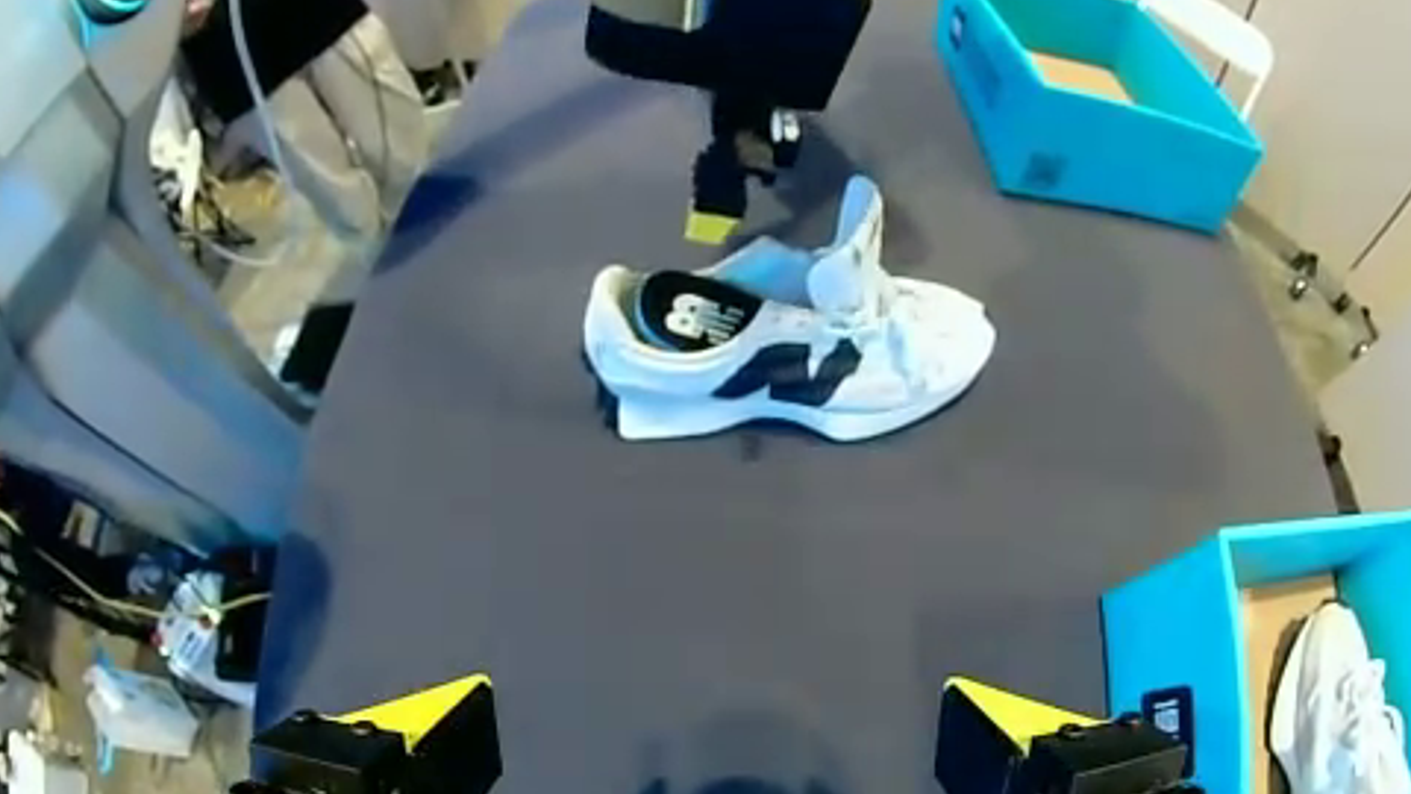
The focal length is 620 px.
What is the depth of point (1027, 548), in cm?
39.7
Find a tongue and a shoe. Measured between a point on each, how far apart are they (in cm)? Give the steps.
Tongue: at (845, 277), depth ≈ 32.1 cm
Shoe: at (845, 351), depth ≈ 39.1 cm
Difference in the image plane ≈ 3.1 cm
Depth difference = 39.1 − 32.1 = 7.0 cm
Straight-line distance = √(difference in the image plane² + depth difference²) = √(3.1² + 7.0²) = 7.7 cm
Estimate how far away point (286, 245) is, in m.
1.731
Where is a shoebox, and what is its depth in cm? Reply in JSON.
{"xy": [1094, 110], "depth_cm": 42.6}
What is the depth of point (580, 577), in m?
0.407
